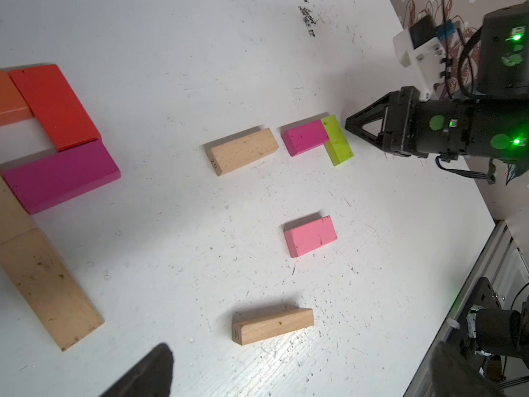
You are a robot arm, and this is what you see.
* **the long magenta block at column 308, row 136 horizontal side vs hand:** right
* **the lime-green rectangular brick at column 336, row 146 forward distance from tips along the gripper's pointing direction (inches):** 11.2
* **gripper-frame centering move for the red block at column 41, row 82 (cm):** 19.2 left / 7.6 up
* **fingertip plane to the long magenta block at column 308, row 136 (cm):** 26.6
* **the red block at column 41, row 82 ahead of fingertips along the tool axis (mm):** 149
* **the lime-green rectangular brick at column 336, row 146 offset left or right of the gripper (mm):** 50 right
